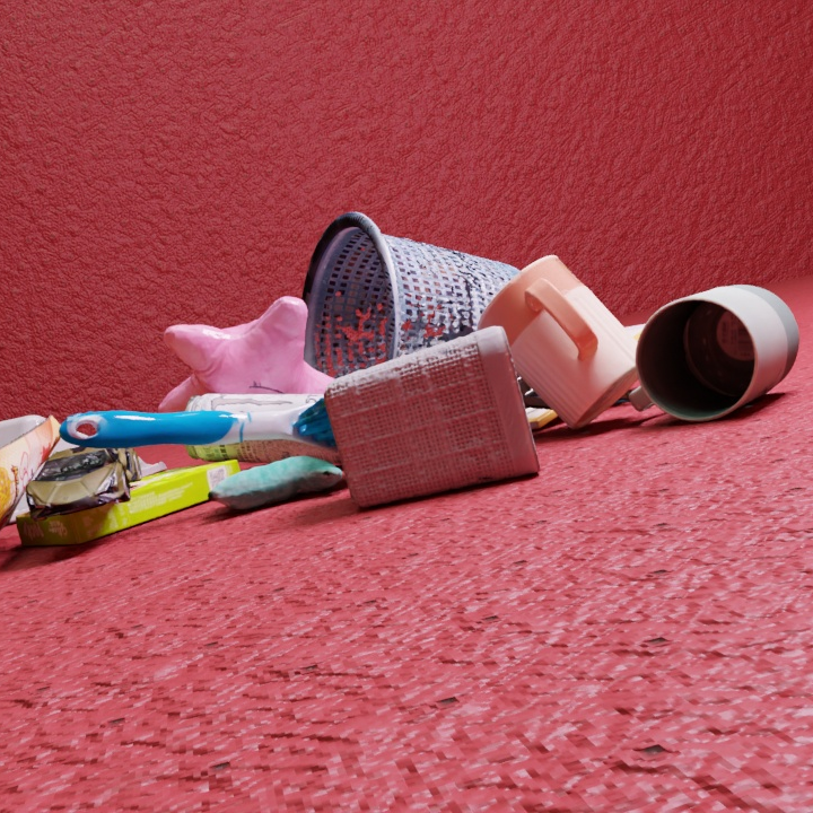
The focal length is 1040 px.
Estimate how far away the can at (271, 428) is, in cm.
86.3
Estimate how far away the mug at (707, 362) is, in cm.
72.0
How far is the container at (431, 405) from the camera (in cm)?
64.6
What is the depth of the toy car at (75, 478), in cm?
74.9
